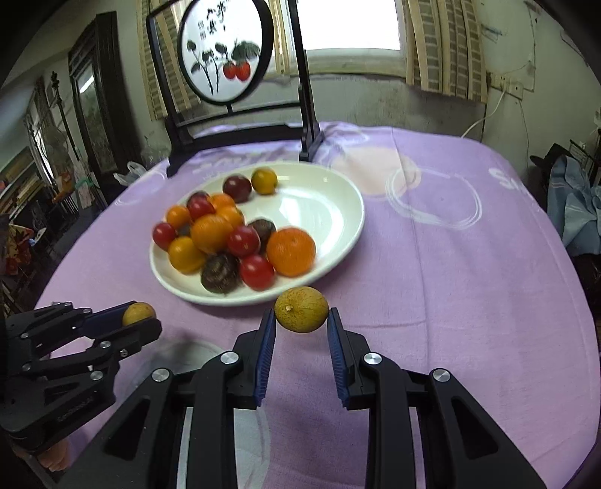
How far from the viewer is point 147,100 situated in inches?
32.28

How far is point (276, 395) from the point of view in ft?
0.484

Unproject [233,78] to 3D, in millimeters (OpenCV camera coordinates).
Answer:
(-133, -342, 333)

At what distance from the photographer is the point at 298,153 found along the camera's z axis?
1.375ft

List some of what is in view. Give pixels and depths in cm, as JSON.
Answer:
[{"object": "white plate", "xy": [334, 210], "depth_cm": 27.3}]

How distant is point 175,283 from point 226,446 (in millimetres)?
197

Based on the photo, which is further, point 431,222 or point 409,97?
point 409,97

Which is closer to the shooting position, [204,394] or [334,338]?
[204,394]

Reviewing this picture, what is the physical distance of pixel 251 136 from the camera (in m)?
0.437

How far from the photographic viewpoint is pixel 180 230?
0.250 metres

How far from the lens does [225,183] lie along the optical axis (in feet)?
0.991

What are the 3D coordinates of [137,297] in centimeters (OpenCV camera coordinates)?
(-20.0, 5.0, 22.6)

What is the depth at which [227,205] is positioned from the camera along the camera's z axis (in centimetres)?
26.5

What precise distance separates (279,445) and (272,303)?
4.83 inches

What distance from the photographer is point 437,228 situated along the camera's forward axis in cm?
23.5

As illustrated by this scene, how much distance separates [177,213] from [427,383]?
0.968ft

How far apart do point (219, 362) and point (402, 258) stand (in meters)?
0.199

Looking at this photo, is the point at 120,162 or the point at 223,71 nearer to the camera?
the point at 223,71
